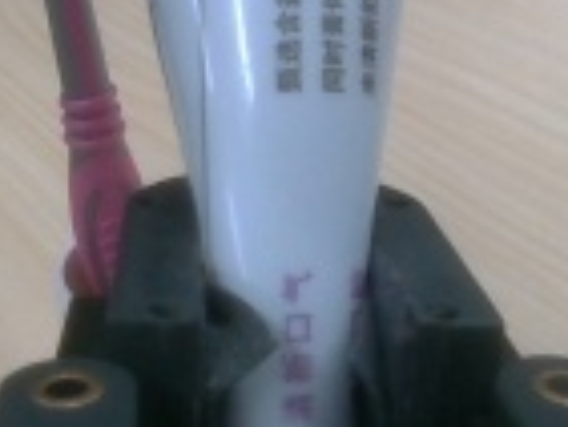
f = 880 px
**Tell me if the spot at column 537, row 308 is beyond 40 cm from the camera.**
No

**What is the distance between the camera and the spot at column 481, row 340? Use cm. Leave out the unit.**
7.6

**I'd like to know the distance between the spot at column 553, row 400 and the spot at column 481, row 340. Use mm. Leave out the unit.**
8

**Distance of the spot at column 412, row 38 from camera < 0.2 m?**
No

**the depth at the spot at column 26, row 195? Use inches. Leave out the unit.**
12.1

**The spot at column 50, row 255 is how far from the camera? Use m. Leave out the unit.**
0.284

